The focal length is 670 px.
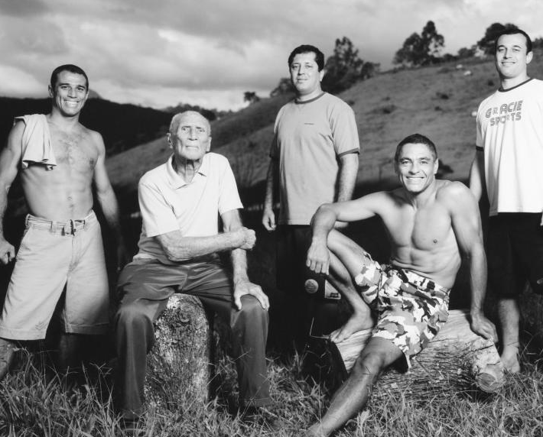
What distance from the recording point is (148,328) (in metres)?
4.04

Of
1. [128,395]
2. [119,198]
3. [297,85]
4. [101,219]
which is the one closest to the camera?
[128,395]

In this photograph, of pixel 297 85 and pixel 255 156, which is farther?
pixel 255 156

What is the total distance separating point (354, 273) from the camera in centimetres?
446

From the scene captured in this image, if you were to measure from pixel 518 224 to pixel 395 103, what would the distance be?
3.40 metres

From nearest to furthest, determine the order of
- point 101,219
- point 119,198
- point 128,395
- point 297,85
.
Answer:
point 128,395, point 297,85, point 101,219, point 119,198

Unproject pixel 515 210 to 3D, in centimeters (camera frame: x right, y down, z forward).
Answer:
(156, -5, 426)

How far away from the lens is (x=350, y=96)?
7427 millimetres

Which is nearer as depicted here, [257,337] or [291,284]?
[257,337]

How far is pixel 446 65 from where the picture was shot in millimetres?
7040

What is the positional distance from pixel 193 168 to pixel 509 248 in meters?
2.15

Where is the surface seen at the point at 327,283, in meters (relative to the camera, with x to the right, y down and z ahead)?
(0.42, 0.48, 4.96)

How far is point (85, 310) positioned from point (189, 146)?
1405 mm

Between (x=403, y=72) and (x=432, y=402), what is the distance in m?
3.82

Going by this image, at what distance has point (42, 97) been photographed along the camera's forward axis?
17.5ft

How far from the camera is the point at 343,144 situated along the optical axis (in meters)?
4.75

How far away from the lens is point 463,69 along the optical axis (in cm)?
820

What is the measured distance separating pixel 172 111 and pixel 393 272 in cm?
526

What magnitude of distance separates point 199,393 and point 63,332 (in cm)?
116

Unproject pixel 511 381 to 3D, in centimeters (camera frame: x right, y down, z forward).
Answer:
(155, 106, 431)

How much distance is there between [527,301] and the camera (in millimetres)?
5635

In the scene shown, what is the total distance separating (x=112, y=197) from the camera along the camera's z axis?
189 inches

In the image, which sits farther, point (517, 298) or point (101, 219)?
point (101, 219)
